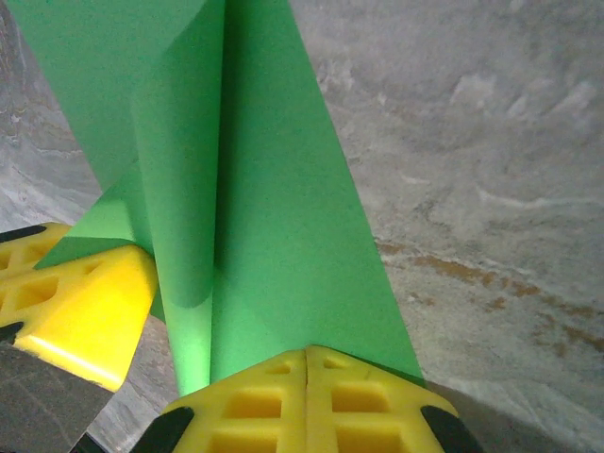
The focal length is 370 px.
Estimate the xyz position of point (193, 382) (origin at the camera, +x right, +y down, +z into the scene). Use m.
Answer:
(-0.038, 0.054, 0.126)

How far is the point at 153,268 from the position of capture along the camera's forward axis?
11.7cm

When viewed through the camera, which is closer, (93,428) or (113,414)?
(113,414)

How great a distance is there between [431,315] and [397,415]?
18mm

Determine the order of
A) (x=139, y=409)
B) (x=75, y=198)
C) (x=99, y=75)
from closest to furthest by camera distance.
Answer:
1. (x=99, y=75)
2. (x=75, y=198)
3. (x=139, y=409)

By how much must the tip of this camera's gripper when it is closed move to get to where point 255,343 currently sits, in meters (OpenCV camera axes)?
(-0.015, -0.002, 0.011)

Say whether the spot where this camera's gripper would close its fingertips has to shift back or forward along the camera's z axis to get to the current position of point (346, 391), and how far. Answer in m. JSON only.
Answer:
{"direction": "back", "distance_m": 0.022}

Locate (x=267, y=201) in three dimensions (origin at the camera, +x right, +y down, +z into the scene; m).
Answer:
(-0.008, -0.006, 0.080)

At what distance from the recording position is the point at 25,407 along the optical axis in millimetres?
91

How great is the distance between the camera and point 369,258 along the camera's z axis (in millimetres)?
71

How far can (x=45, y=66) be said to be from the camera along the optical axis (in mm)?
125

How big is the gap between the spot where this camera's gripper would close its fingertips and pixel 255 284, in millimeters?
25

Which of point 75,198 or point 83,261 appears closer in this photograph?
point 83,261

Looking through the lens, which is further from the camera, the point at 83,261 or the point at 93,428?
the point at 93,428

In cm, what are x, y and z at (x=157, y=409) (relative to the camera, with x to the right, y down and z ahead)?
(-7.7, 9.6, 19.2)

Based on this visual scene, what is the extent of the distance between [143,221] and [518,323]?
10.3 centimetres

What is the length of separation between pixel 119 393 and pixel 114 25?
0.216 meters

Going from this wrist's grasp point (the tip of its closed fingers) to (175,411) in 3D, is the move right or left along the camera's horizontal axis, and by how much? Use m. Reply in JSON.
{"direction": "left", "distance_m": 0.023}

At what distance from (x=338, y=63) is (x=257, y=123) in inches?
0.82

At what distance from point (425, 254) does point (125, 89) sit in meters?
0.090

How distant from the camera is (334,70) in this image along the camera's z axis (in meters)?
0.061

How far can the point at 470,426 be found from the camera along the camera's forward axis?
0.071 metres

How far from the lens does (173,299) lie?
0.105 metres

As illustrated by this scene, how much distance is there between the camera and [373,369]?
0.254 ft

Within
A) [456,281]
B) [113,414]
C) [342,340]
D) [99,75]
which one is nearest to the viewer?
[456,281]

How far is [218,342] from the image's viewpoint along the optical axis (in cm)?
11.6

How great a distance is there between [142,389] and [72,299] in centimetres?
12.4
